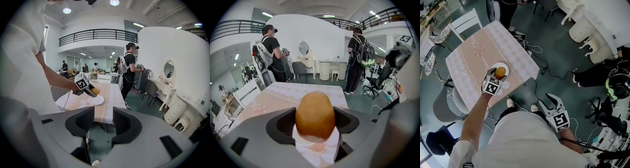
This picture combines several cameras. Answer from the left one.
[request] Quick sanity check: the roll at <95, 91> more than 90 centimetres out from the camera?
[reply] nope
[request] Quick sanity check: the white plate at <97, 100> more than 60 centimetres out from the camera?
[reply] nope
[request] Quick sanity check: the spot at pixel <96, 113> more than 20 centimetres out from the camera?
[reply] yep
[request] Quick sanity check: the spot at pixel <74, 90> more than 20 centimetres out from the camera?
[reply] yep
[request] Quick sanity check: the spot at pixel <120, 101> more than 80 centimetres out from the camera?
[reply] nope
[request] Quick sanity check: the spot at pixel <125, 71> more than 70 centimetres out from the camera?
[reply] yep
